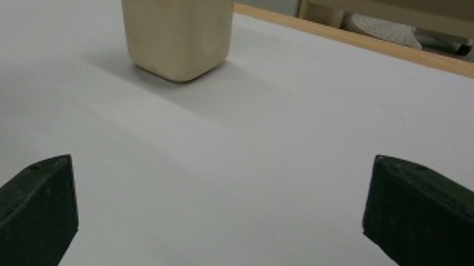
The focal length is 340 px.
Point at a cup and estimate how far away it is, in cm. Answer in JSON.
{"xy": [177, 17], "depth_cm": 25.8}
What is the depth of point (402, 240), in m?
0.082
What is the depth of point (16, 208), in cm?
6.8
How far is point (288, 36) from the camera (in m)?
0.391
